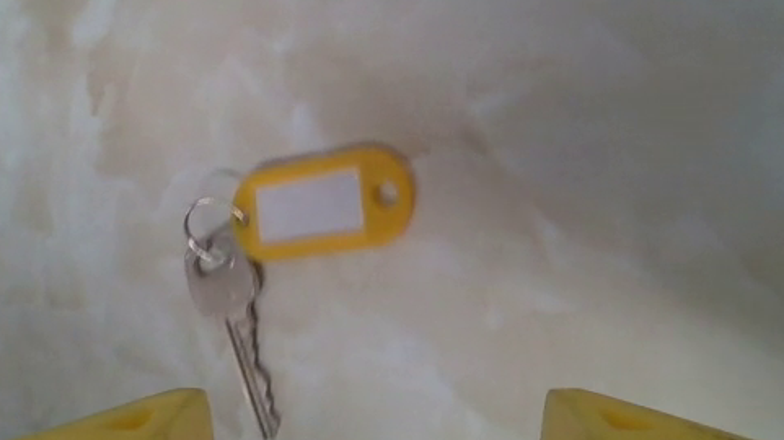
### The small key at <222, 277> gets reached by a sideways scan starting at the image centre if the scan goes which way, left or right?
left

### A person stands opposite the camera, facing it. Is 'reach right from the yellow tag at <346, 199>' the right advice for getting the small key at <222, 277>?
yes

